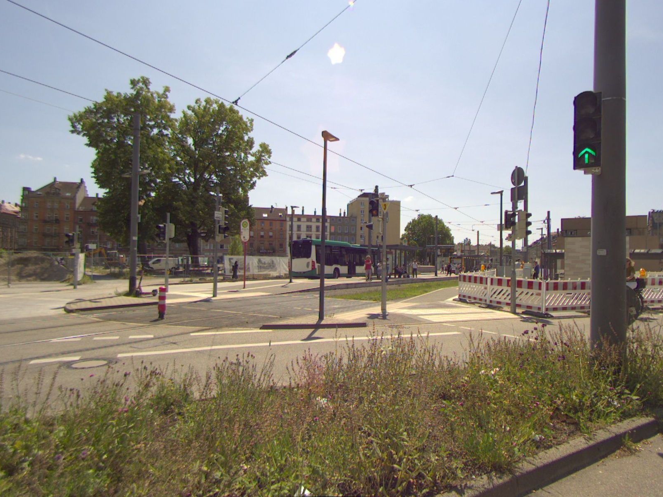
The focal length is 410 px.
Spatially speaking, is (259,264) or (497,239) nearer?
(497,239)

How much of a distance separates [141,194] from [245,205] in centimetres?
1163

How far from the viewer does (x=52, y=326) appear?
8873 mm

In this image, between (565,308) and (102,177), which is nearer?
(565,308)

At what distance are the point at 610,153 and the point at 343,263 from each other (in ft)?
101

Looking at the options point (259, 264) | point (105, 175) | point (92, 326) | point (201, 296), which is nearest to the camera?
point (92, 326)

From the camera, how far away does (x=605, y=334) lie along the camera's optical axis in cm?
447

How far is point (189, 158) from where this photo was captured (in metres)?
50.8

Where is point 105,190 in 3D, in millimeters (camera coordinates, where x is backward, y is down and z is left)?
(-46569, -6319, 25724)

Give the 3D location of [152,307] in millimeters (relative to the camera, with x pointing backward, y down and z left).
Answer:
(-12378, 1737, 5429)

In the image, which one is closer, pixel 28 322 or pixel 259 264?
pixel 28 322

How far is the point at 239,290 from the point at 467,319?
1114 cm

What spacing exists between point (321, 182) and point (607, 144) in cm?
676

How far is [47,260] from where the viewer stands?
3338cm

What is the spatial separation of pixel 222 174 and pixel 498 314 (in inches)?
1671

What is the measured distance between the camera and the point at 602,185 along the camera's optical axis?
455 cm

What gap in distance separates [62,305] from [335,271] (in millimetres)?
23717

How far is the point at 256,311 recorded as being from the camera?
11939mm

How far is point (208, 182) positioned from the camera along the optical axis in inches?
1910

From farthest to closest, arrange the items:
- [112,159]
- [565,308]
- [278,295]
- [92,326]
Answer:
[112,159], [278,295], [565,308], [92,326]

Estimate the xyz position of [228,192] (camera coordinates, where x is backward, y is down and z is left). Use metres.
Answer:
(-53.53, -7.05, 13.43)

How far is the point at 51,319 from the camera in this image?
388 inches

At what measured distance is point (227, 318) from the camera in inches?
414
